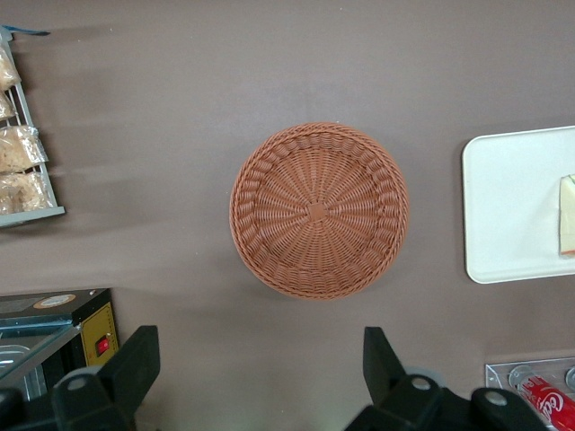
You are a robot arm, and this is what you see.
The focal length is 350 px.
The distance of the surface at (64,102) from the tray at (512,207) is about 812 mm.
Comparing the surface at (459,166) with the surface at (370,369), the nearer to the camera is the surface at (370,369).
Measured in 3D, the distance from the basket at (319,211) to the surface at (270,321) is 228 mm.
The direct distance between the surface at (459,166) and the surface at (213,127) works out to 437 mm.
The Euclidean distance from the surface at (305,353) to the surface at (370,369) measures 570 mm.
